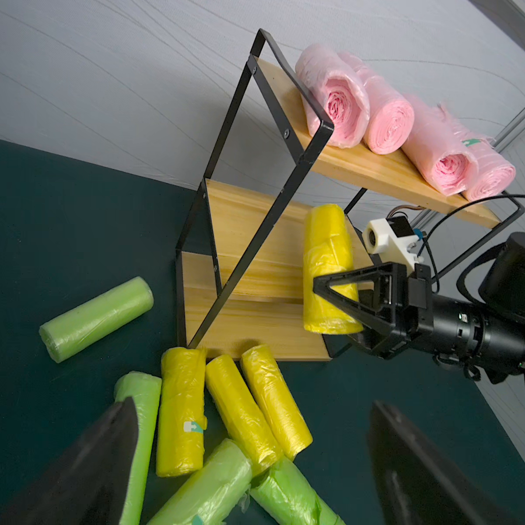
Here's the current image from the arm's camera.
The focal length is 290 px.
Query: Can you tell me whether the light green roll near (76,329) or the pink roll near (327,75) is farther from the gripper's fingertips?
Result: The light green roll.
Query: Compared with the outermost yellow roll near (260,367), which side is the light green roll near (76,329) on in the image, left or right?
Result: Left.
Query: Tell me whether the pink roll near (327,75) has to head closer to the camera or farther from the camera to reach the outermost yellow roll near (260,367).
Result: Farther.
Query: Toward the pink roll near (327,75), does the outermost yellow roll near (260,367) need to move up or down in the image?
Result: Up.
